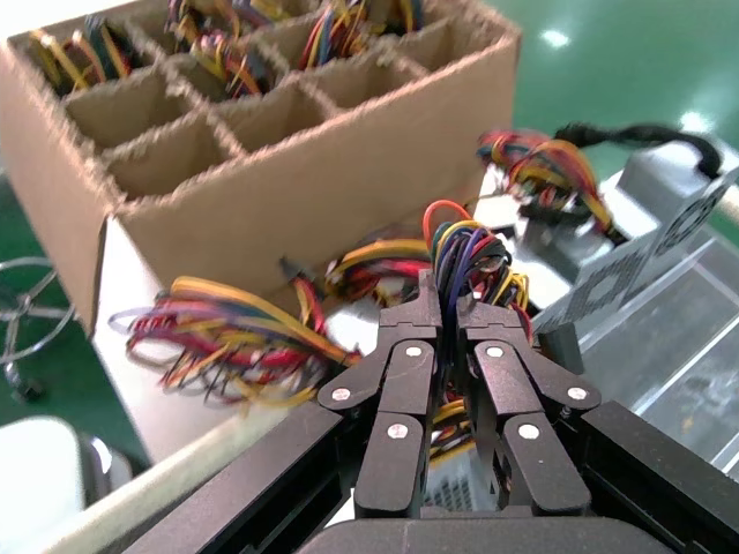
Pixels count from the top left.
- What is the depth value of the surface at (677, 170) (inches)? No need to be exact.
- Approx. 17 inches.
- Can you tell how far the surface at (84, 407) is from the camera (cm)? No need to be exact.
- Approx. 142 centimeters.
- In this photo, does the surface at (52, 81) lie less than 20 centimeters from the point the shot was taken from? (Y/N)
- N.
